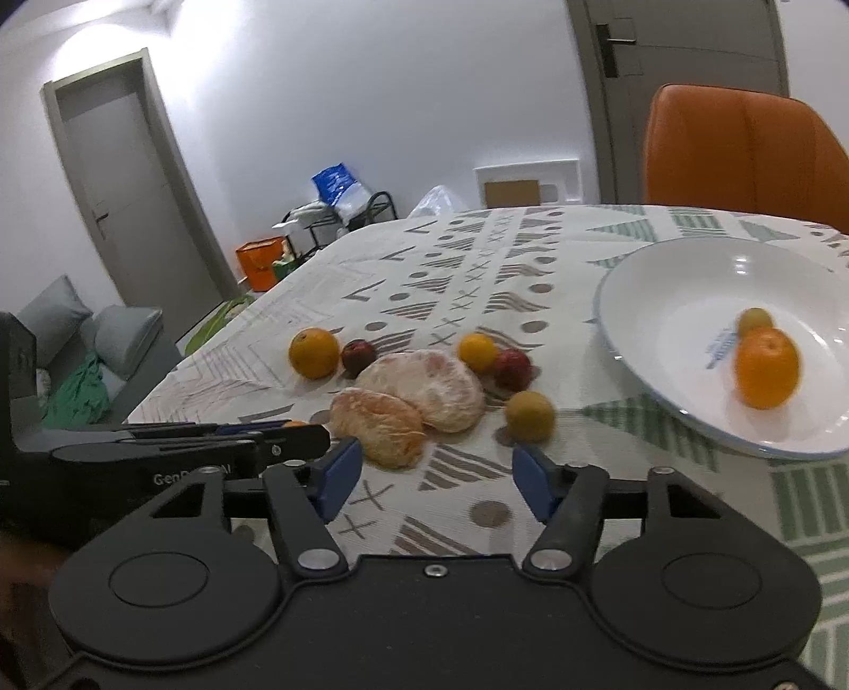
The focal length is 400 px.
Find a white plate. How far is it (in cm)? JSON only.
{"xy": [670, 305], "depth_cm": 23.7}
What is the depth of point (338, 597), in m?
0.048
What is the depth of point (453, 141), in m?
1.594
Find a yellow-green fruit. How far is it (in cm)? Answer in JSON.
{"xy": [529, 413], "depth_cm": 18.9}
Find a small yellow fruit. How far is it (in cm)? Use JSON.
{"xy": [756, 317], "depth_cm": 18.1}
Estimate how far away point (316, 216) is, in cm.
193.4
